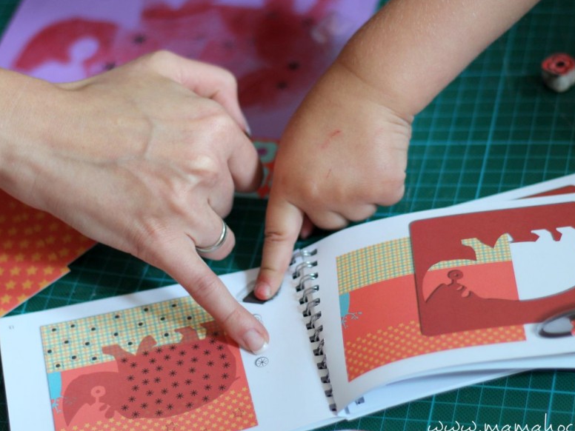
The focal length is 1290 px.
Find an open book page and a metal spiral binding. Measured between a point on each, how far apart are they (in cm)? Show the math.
Open book page: at (469, 287), depth ≈ 56.3 cm
Metal spiral binding: at (310, 314), depth ≈ 58.5 cm
Gap across the image ≈ 7.0 cm
Depth gap = 58.5 - 56.3 = 2.2 cm
Straight-line distance = sqrt(gap across the image^2 + depth gap^2) = sqrt(7.0^2 + 2.2^2) = 7.3 cm
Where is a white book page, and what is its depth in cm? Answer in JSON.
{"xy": [490, 351], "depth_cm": 54.3}
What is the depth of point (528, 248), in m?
0.570
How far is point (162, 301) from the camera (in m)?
0.602
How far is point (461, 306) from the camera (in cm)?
55.7
